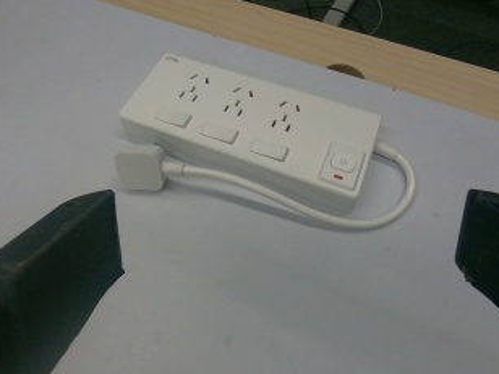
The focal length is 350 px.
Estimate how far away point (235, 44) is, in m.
0.38
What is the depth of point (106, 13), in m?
0.42
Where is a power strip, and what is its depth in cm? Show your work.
Position in the image: (251, 127)
Edges: (136, 89), (367, 165)
Apparent size = sqrt((367 - 136)**2 + (165 - 89)**2) = 243 px
Real size ~ 21.1 cm
Depth = focal length * real size / apparent size = 350 * 21.1 / 243 = 30.4 cm
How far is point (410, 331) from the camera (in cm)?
23.5
